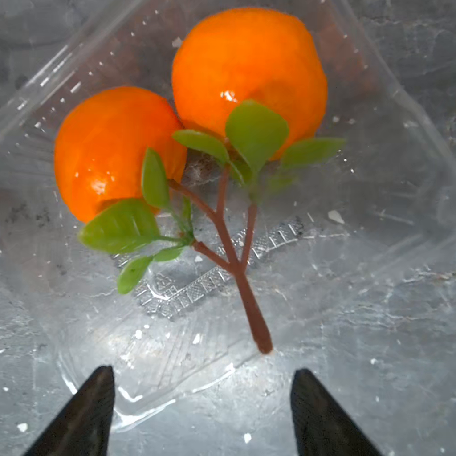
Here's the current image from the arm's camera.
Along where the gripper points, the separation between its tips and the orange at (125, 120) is 6 cm.
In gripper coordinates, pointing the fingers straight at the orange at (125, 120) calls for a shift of 3 cm left and 6 cm up.
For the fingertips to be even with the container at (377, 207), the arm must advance 8 cm.
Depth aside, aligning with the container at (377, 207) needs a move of 9 cm right and 2 cm up.
